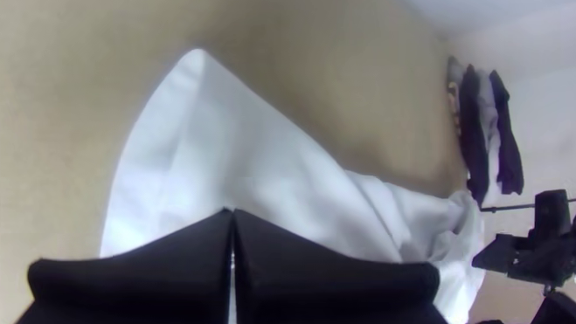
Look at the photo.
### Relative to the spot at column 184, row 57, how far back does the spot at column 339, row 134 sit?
Roughly 0.101m.

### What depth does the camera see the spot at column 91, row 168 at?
Roughly 0.107m.

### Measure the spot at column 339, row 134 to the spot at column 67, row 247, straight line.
Roughly 0.201m.

